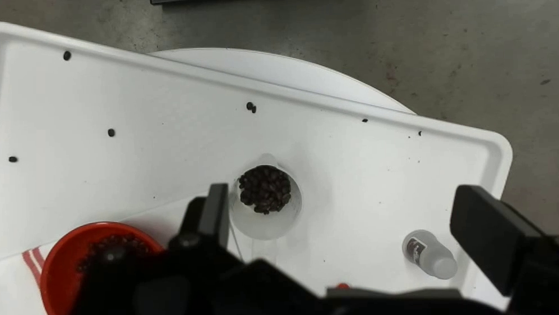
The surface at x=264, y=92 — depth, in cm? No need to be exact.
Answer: 50
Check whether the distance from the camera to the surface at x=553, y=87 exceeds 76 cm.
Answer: yes
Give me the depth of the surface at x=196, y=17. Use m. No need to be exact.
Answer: 1.22
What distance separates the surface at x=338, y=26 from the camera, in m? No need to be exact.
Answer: 1.23
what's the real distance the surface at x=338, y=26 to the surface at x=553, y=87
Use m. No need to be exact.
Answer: 0.66
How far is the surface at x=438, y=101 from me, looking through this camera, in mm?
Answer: 1266
